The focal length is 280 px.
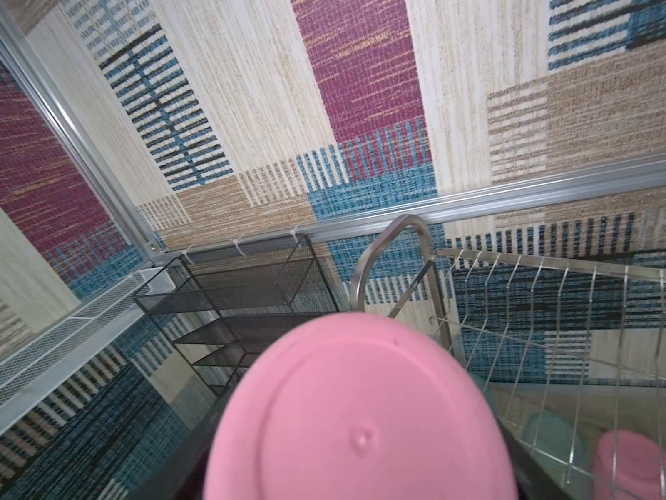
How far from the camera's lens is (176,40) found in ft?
1.377

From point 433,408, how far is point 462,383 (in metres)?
0.010

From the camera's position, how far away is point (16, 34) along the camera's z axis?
1.651 feet

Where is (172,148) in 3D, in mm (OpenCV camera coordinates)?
(-288, -172, 526)

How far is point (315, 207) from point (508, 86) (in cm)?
32.2

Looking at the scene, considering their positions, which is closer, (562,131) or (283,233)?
(562,131)

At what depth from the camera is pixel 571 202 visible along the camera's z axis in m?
0.376

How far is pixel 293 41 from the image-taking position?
1.225 feet

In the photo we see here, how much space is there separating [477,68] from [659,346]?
0.515 metres

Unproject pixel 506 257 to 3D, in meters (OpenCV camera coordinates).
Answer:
(0.216, 0.008, 0.337)

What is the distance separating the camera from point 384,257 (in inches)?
20.52

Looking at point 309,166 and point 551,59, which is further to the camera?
point 309,166

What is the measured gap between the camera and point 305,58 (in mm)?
379

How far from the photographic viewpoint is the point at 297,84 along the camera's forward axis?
0.401 metres

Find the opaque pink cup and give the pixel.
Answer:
[359, 416]

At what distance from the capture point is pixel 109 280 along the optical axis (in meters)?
0.613

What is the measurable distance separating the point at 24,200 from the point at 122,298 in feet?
0.711

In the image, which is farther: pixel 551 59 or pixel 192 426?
pixel 192 426
